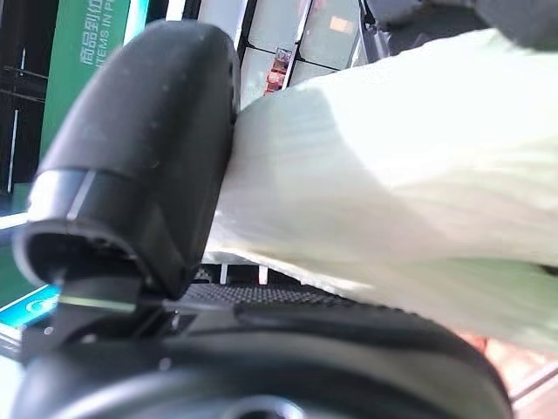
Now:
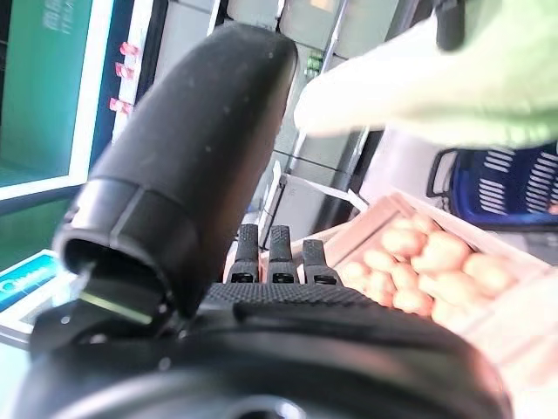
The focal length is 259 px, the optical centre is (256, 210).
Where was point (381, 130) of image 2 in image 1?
hidden
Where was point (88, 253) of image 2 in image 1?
on the gripper
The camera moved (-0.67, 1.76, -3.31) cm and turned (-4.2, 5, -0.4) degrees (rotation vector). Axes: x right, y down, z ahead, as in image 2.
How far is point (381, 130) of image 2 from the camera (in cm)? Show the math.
Same point in image 1: hidden, so can't triangulate
Estimated depth: about 186.7 cm
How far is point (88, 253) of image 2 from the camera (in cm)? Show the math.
Same point in image 1: it moves with the camera, so can't triangulate
Estimated depth: about 5.4 cm
